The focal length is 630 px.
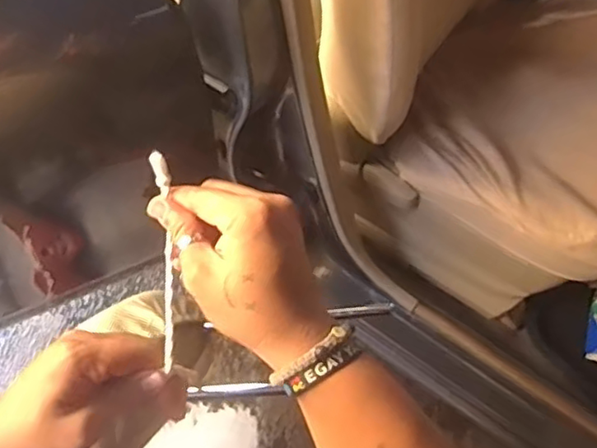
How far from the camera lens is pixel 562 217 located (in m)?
0.883

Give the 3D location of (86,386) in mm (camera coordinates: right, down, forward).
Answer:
(-130, 100, 385)

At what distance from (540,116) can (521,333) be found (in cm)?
39.6

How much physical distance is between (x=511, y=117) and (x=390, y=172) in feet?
0.725

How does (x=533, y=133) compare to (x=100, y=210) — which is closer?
(x=533, y=133)

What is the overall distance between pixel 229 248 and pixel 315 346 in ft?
0.255

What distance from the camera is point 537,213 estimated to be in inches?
35.46

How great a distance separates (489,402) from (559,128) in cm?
51.5

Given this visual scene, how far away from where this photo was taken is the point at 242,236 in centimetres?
37.1

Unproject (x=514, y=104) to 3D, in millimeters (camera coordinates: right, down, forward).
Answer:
(362, -201, 1060)

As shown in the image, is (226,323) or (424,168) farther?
(424,168)

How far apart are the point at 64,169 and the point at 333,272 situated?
19.75 inches

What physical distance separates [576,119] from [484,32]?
0.771 ft

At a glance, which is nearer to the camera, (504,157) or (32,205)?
(504,157)

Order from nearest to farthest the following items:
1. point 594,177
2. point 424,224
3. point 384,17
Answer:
point 384,17, point 594,177, point 424,224

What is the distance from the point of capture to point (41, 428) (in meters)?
0.376

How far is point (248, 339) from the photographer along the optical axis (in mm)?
377

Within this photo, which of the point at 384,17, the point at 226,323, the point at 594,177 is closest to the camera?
the point at 226,323

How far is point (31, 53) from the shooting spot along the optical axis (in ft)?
2.219

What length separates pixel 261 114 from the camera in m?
0.827

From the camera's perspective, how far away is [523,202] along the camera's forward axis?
0.916 meters

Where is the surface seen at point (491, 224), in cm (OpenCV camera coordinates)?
(29.2, 0.1, 95.5)

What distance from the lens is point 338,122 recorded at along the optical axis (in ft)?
3.224
